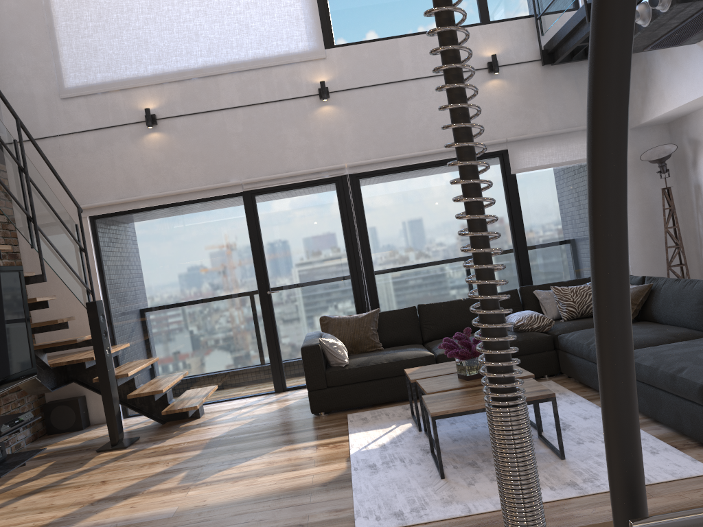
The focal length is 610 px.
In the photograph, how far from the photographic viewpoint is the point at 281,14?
6.00 metres

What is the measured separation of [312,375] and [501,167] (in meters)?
2.94

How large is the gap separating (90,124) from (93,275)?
1485 mm

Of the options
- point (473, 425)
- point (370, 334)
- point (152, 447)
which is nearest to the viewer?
point (473, 425)

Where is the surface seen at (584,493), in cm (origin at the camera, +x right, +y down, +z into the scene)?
(104, 98, 271)

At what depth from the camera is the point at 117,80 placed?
5.97 metres

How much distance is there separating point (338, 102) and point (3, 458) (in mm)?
4172

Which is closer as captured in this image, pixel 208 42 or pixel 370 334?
pixel 370 334

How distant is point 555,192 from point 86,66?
4.83 meters

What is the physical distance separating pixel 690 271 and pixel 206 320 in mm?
4903

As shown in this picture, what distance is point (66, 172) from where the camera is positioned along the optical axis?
5.92 meters

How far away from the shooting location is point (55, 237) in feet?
15.3

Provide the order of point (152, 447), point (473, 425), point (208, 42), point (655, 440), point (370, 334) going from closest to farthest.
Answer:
1. point (655, 440)
2. point (473, 425)
3. point (152, 447)
4. point (370, 334)
5. point (208, 42)

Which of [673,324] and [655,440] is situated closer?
[655,440]

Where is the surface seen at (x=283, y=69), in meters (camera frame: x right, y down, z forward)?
(-0.68, -2.01, 6.02)

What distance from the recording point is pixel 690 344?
367 cm

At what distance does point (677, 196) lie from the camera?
6.13m

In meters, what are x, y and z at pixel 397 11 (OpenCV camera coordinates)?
(0.46, -2.62, 6.10)

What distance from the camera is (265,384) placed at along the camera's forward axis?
6.13 meters

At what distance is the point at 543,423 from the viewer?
12.4 ft

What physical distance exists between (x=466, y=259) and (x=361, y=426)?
244 centimetres

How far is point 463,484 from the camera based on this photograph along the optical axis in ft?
9.95

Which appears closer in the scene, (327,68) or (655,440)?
(655,440)
